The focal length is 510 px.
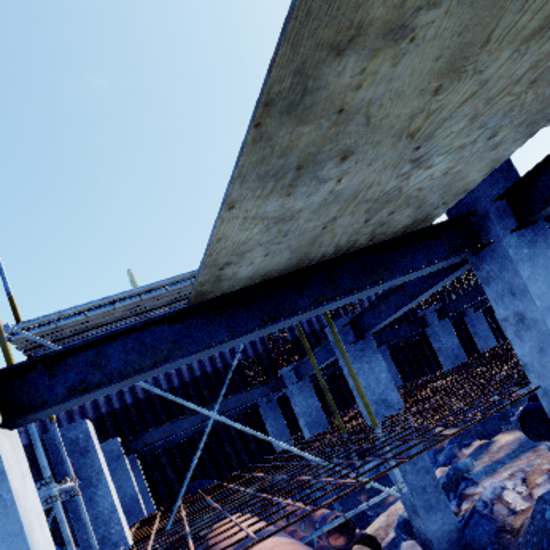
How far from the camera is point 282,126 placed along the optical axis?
2.16 metres

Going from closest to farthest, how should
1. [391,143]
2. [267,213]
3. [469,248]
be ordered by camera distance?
1. [391,143]
2. [267,213]
3. [469,248]

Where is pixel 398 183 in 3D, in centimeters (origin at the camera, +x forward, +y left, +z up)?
(335, -84, 61)

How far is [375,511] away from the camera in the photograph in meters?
15.1

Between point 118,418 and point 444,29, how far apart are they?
22.4 m

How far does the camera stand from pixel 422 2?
1.74 meters

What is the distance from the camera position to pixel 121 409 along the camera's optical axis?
73.1 feet

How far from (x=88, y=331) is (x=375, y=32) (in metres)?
7.27

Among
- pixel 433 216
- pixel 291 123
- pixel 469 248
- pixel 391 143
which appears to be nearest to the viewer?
pixel 291 123

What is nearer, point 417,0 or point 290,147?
point 417,0

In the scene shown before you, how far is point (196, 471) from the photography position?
71.5 ft

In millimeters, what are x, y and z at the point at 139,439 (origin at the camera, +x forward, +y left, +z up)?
(13155, 3291, -4137)

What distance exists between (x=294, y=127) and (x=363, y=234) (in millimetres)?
2085

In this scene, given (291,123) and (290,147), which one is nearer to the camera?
(291,123)

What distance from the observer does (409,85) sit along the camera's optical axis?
2.22 metres

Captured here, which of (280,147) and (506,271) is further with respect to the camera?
(506,271)

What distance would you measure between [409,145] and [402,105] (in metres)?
0.49

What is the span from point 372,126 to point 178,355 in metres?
2.45

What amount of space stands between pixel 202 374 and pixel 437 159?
21237mm

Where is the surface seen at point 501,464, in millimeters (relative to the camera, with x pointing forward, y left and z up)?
(11187, -5370, -4477)

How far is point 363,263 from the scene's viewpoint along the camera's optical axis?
15.4ft

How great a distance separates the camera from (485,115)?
9.33 feet

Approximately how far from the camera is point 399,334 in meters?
15.4
